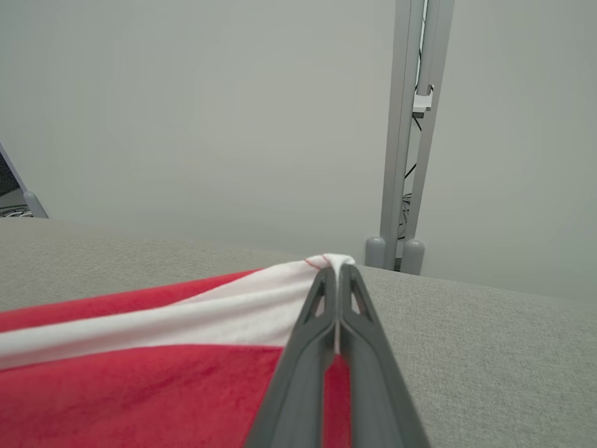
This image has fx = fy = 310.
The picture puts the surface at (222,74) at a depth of 0.50 meters.
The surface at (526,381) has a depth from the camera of 0.20 meters.
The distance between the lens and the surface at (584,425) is 0.17 meters.
